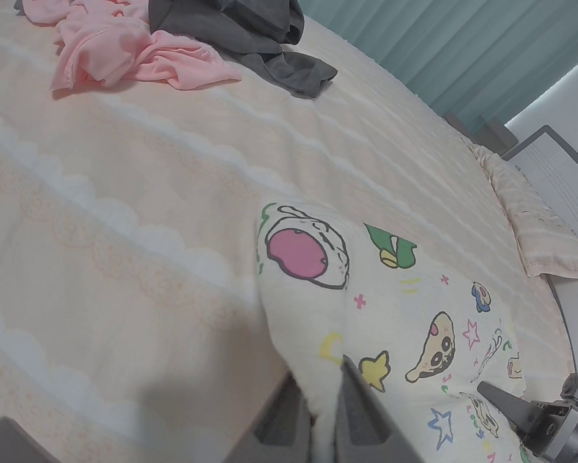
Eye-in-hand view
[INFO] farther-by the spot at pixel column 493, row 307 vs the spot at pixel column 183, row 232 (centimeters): 3.4
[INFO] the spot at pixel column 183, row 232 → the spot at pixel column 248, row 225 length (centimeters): 3.7
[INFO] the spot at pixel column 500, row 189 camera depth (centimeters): 60.5
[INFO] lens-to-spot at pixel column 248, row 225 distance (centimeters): 13.6
